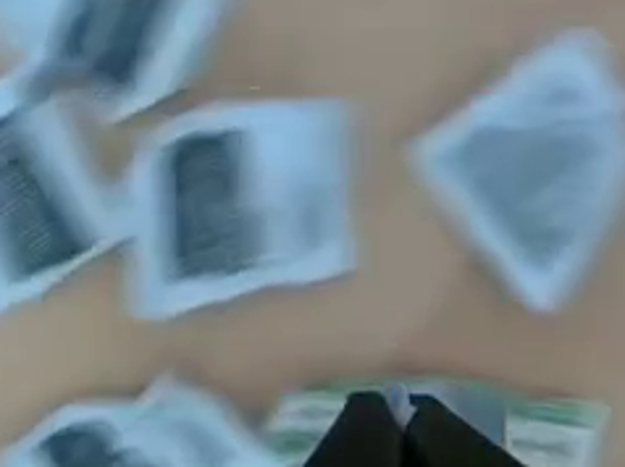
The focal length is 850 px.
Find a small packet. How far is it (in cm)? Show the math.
Pixel: (240, 166)
Edge pixels: (134, 216), (349, 201)
Apparent size = √((349 − 134)² + (216 − 201)²) = 216 px
Physical size ≈ 5.1 cm
Distance = focal length × physical size ÷ apparent size = 850 × 5.1 ÷ 216 = 20.1 cm
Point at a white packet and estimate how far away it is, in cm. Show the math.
Pixel: (526, 163)
Edge pixels: (492, 86), (609, 238)
Apparent size = √((609 − 492)² + (238 − 86)²) = 192 px
Physical size ≈ 5.1 cm
Distance = focal length × physical size ÷ apparent size = 850 × 5.1 ÷ 192 = 22.6 cm
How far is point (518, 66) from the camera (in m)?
0.210
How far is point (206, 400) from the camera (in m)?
0.211
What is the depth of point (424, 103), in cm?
20.8
